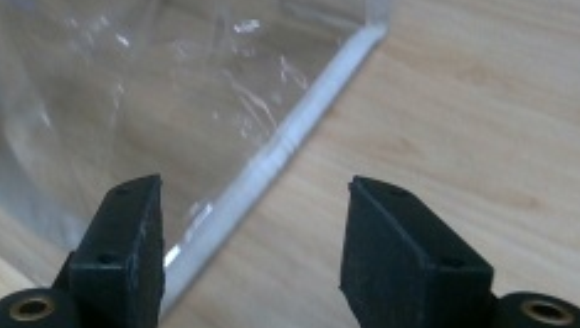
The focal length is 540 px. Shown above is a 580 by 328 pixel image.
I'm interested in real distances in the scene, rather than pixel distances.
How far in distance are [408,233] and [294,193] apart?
127mm

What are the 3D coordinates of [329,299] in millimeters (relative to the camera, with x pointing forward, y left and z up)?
(180, -13, -45)

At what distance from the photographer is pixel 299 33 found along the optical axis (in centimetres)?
27.9

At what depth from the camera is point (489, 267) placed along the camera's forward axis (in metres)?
0.076

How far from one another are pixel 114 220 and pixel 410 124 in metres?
0.177

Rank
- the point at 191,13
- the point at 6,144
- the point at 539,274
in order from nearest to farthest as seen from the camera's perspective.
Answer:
the point at 6,144 → the point at 539,274 → the point at 191,13

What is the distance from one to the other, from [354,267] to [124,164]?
138 millimetres

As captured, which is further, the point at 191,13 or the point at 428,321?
the point at 191,13

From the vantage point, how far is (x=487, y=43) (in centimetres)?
28.1

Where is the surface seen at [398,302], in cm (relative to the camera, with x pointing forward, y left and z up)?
(8.3, -1.6, -2.1)

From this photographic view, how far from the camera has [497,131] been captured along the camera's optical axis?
0.239 metres

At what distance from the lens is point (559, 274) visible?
19.4cm

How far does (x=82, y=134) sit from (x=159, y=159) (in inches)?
1.50

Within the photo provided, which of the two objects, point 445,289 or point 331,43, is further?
point 331,43

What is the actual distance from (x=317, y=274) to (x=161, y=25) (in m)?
0.163

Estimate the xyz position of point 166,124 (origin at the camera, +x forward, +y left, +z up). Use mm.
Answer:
(230, 54, 17)

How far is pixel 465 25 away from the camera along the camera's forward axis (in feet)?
0.953

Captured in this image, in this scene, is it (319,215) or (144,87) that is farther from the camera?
(144,87)

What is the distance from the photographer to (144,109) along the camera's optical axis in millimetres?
235

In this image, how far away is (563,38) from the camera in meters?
0.287

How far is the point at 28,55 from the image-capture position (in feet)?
0.843

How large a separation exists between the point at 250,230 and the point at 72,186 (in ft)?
0.241

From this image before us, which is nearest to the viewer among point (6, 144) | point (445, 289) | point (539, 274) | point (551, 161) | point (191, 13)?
point (445, 289)
